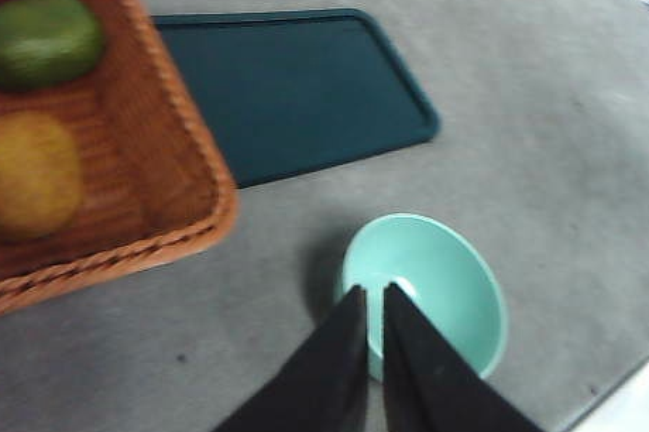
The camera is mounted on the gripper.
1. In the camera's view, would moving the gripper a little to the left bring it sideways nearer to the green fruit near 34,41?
yes
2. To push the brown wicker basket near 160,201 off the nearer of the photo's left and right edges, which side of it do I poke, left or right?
right
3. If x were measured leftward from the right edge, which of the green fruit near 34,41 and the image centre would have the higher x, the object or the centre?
the object
